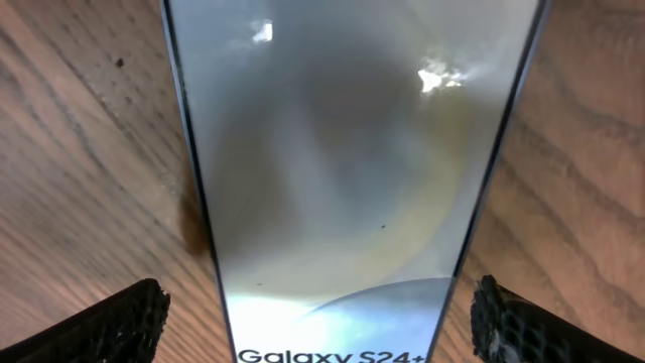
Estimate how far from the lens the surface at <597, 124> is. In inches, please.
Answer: 3.4 in or so.
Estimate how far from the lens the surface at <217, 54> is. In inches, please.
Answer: 2.7 in or so.
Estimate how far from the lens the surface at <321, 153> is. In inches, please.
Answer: 3.1 in or so.
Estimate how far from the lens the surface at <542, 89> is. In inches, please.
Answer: 3.2 in or so.
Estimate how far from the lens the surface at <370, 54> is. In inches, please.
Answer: 2.7 in or so.
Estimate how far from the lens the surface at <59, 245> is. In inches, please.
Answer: 4.1 in or so.
